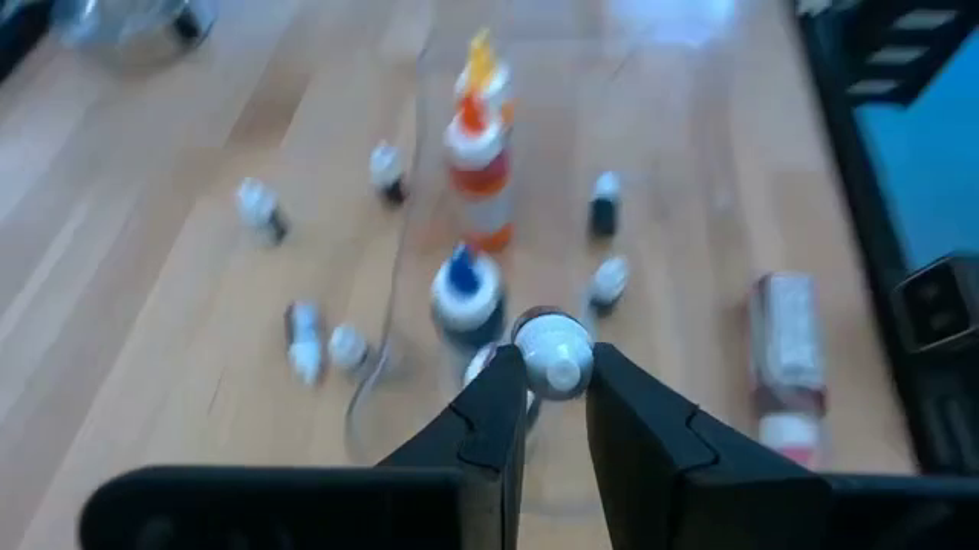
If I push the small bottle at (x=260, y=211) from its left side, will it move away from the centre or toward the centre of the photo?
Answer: toward the centre
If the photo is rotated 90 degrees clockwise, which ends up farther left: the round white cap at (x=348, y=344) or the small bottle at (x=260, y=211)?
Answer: the round white cap
